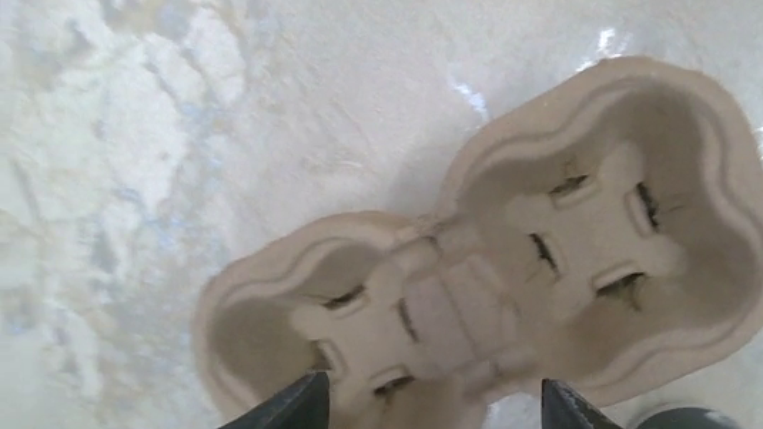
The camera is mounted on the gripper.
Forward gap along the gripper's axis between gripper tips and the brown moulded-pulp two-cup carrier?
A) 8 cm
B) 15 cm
A
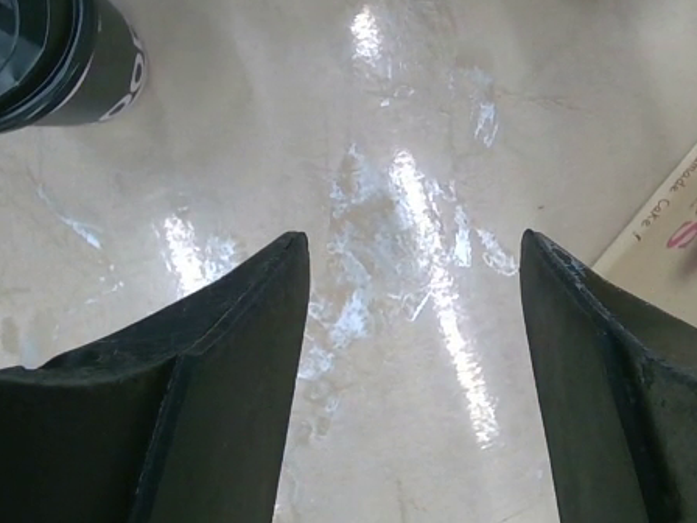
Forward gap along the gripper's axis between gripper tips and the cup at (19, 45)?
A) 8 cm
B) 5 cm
A
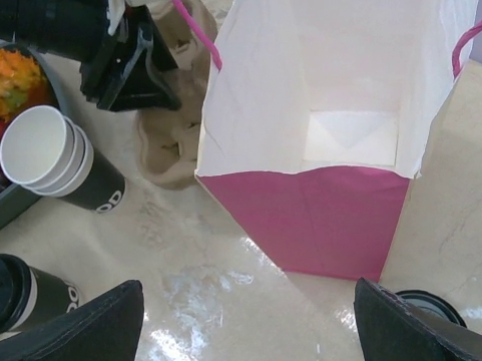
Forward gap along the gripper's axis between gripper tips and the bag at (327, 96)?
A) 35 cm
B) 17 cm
A
